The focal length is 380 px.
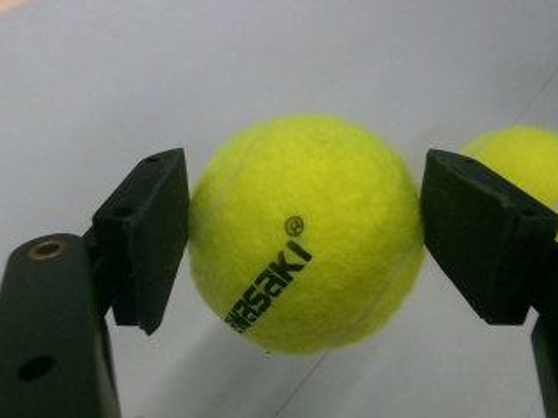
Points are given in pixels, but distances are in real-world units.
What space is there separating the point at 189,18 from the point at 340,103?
4.97 inches

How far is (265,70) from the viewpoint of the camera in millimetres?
257

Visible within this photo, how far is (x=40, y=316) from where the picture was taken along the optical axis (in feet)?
0.191

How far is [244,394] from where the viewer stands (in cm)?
17.1

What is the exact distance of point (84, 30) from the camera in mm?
256

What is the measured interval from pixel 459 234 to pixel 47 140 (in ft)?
0.724

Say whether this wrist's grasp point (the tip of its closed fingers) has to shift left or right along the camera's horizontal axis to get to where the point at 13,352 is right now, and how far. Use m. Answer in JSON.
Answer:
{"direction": "left", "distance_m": 0.042}

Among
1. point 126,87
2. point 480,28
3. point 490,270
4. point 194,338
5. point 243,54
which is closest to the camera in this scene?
point 490,270

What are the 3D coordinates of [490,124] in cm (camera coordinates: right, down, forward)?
(14.8, -5.9, 26.3)

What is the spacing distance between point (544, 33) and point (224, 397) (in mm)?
371

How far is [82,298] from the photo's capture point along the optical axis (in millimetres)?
62

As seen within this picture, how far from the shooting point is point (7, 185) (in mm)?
201

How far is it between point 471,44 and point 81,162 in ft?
0.973

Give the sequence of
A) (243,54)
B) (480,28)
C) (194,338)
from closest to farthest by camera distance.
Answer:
(194,338)
(243,54)
(480,28)

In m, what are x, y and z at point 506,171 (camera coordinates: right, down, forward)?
(0.105, -0.017, 0.173)

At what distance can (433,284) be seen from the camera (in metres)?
0.206

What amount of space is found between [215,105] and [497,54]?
0.228m

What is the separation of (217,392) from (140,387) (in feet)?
0.111

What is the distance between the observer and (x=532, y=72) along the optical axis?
0.293m

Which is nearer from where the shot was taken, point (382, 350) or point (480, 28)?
point (382, 350)

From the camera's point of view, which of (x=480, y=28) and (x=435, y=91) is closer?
(x=435, y=91)

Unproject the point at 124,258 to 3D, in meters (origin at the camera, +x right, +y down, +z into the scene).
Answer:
(-0.030, 0.010, 0.075)

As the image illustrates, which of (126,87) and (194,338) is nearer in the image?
(194,338)

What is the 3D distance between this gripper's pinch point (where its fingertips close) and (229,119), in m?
0.143

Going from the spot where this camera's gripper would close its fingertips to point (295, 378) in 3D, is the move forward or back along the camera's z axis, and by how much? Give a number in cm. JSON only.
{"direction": "forward", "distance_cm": 6.9}

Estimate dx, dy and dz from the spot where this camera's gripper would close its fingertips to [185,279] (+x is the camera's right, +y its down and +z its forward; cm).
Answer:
(-5.2, 4.0, 8.3)

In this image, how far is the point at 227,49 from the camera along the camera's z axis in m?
0.261
